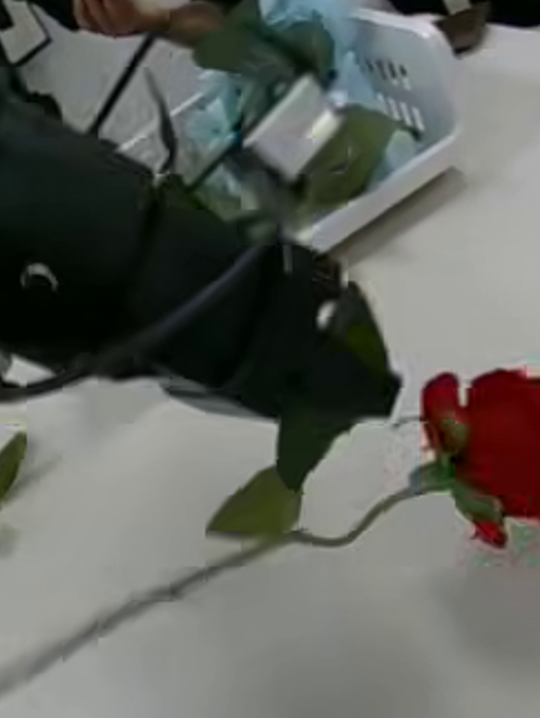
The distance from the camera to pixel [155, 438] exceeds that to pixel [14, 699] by 14.8 centimetres.
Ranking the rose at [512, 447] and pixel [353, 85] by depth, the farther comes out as pixel [353, 85].
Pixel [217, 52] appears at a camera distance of 84.2 centimetres.
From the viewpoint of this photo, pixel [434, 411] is 41.3 centimetres away.
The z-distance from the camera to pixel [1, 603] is 63.5 centimetres.
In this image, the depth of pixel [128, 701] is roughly 50.0 centimetres.
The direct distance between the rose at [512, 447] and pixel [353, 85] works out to 48.9 centimetres.
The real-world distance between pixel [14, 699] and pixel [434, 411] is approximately 34.1 centimetres.
